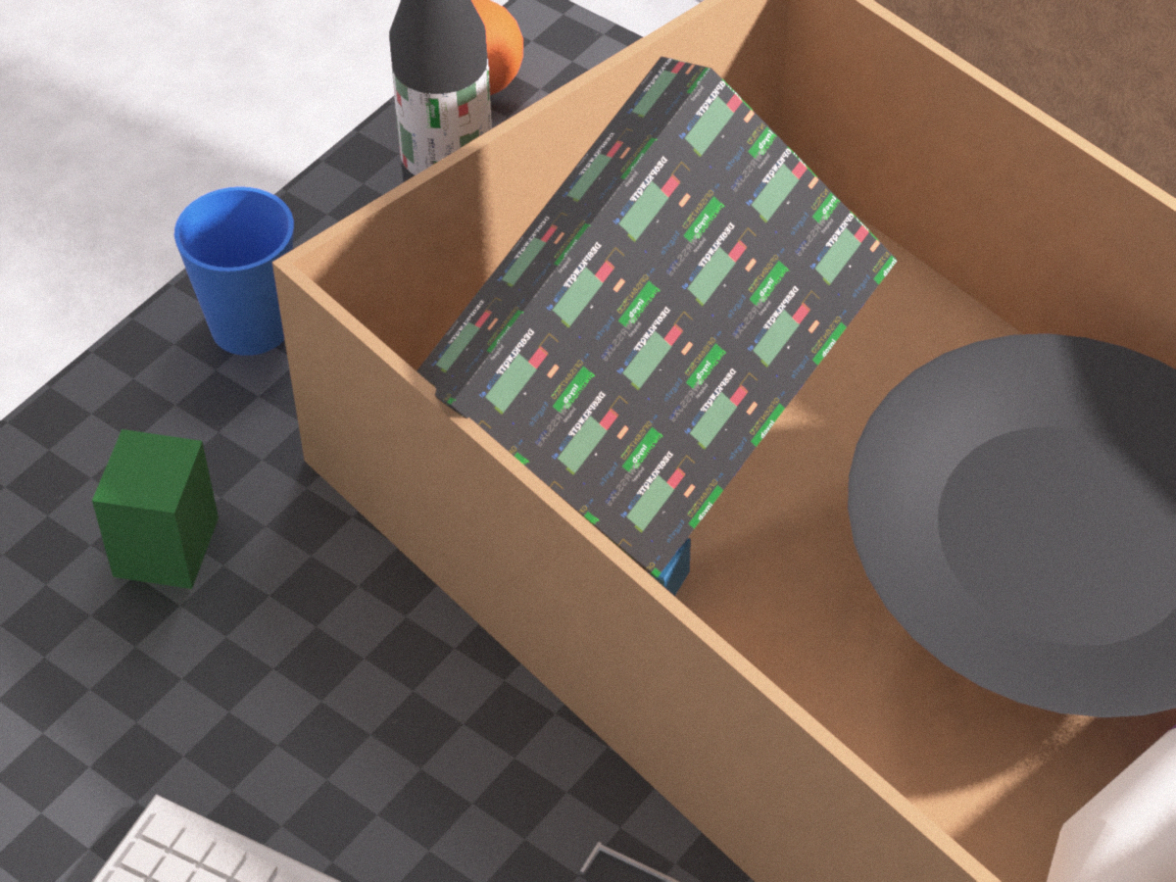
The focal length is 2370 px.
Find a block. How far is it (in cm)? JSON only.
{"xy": [156, 509], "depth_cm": 130.9}
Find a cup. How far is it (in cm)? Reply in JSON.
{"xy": [235, 242], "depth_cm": 147.4}
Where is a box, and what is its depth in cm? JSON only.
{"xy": [660, 312], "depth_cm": 125.6}
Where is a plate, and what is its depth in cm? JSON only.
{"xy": [1030, 519], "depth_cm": 129.3}
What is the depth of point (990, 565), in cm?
127.5
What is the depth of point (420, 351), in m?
1.426
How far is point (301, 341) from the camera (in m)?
1.321
